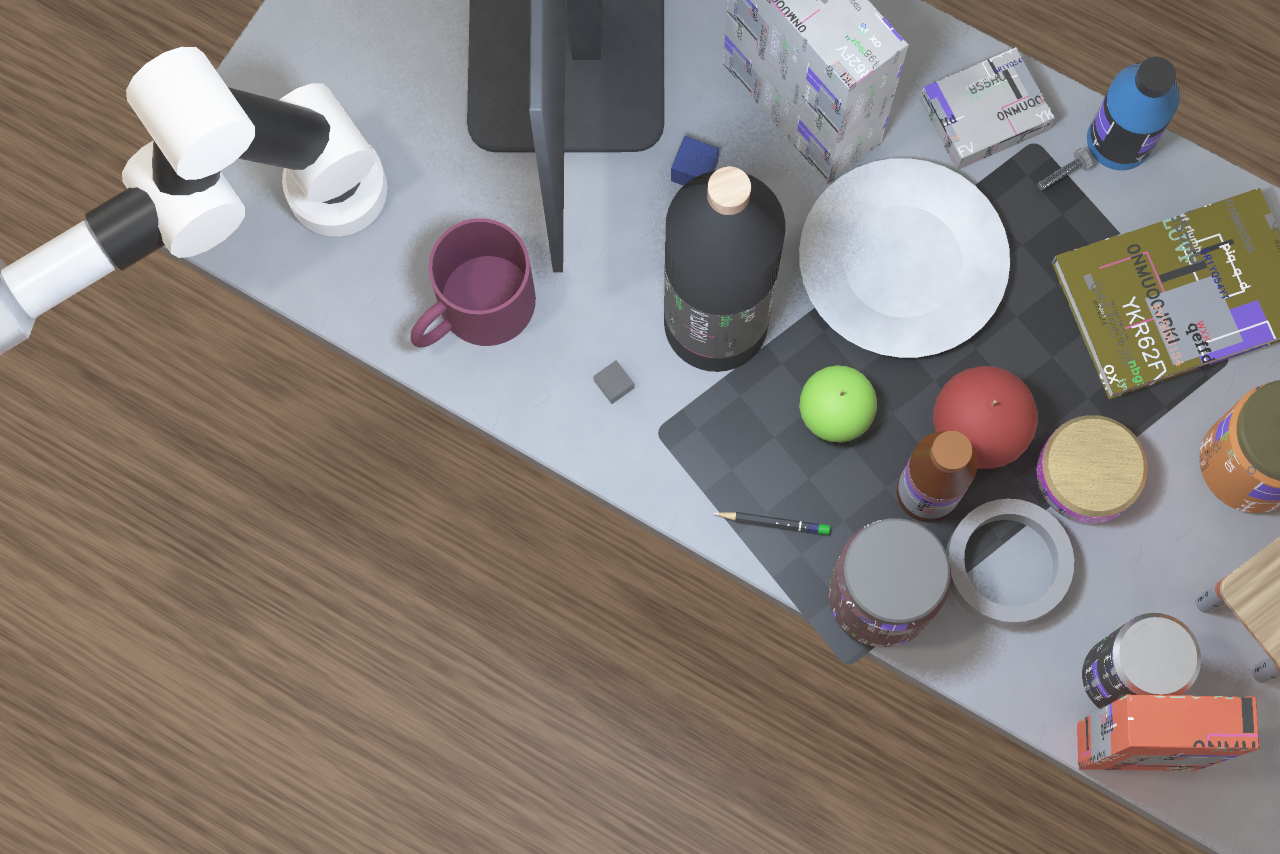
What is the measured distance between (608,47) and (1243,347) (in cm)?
59.5

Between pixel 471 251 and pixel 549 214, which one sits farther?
pixel 471 251

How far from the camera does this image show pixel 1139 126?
1.660m

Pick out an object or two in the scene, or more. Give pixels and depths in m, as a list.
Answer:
- book (1177, 292): 1.703 m

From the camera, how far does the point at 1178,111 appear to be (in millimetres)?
2738

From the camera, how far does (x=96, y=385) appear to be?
2.651 meters

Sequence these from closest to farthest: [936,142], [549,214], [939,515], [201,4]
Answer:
1. [549,214]
2. [939,515]
3. [936,142]
4. [201,4]

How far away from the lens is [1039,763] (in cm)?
252.1

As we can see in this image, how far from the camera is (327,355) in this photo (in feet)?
8.725

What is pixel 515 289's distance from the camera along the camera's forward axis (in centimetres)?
172.3

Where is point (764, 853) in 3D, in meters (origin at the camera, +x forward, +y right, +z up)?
(2.496, 0.152, -0.522)

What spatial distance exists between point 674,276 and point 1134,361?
1.374 feet

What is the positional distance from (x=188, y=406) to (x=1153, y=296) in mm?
1385

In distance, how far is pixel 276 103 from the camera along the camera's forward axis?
155.5 cm

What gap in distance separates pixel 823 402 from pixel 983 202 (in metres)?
0.238

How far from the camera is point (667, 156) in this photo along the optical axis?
69.16 inches

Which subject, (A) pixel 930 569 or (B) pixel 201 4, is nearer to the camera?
(A) pixel 930 569

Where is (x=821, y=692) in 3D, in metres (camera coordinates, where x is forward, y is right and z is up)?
(2.545, 0.226, -0.331)
